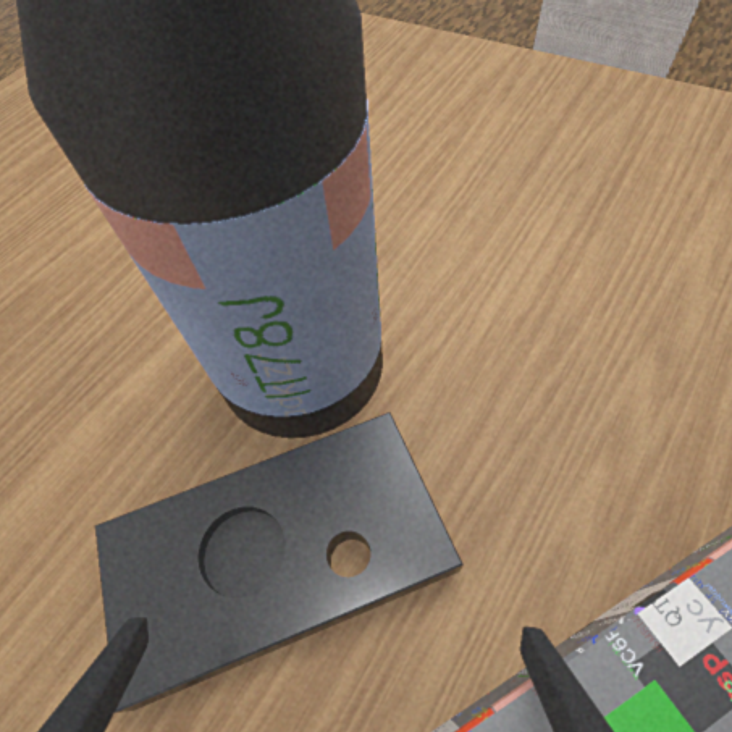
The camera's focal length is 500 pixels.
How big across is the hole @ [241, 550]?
about 0.9 inches
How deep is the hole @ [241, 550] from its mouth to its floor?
about 0.2 inches
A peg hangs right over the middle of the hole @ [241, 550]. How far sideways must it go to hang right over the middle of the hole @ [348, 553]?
about 1.0 inches
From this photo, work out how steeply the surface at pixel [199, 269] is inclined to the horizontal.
about 90 degrees
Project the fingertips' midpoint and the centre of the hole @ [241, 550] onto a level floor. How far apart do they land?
about 1.3 inches
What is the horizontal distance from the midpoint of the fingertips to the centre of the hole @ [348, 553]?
about 0.7 inches
